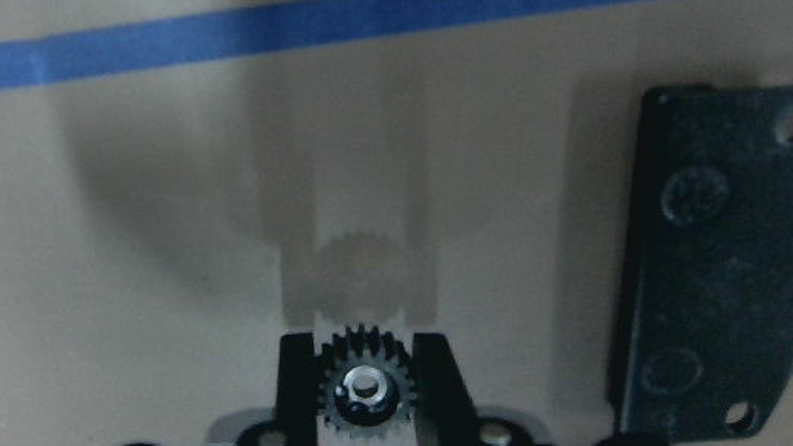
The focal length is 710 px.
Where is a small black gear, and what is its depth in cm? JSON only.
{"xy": [367, 391], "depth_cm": 13.7}
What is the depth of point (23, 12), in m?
0.141
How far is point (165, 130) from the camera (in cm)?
15.0
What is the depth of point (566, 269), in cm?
16.3
